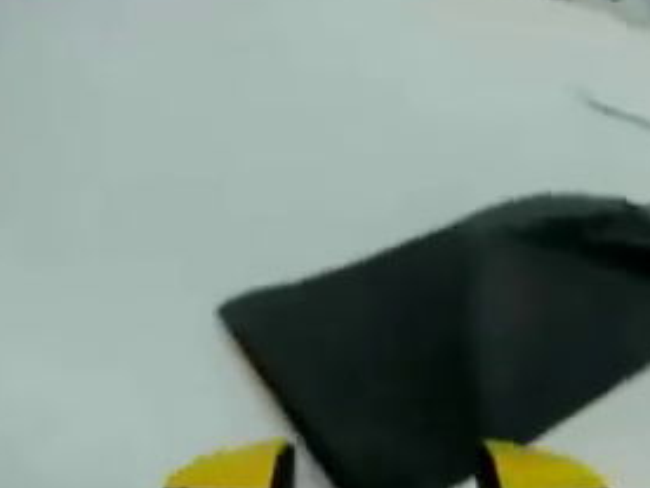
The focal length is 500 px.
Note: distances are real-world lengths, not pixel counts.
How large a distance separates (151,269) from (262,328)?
0.049 m

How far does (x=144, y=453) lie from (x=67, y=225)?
107 mm

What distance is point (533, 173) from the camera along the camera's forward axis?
0.856 ft

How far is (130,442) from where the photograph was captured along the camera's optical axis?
0.411ft

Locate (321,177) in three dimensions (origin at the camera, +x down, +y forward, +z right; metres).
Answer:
(-0.031, 0.232, -0.002)

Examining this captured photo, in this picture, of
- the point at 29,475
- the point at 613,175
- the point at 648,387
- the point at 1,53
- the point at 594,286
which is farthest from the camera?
the point at 1,53

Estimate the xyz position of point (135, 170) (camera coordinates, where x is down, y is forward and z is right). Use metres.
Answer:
(-0.033, 0.221, -0.089)

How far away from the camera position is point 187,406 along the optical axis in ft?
0.449

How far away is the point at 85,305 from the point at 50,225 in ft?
0.168

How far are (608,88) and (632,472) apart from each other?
0.403 meters

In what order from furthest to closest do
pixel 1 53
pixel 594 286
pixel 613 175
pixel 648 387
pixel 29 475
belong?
pixel 1 53 → pixel 613 175 → pixel 594 286 → pixel 648 387 → pixel 29 475

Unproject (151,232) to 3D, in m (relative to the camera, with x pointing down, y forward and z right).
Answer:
(-0.004, 0.191, -0.069)

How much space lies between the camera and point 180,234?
0.192 meters

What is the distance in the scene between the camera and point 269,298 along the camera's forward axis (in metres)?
0.171

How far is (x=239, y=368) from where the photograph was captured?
0.149 metres

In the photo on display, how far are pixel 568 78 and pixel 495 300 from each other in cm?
33.2

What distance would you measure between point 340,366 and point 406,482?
42mm

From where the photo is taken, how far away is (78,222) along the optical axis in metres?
0.190

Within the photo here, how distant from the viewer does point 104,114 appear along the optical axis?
260 millimetres

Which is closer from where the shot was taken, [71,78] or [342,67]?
[71,78]

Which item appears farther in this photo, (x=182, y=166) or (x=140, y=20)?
(x=140, y=20)

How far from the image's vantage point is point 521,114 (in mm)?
322

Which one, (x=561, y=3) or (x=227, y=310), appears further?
(x=561, y=3)
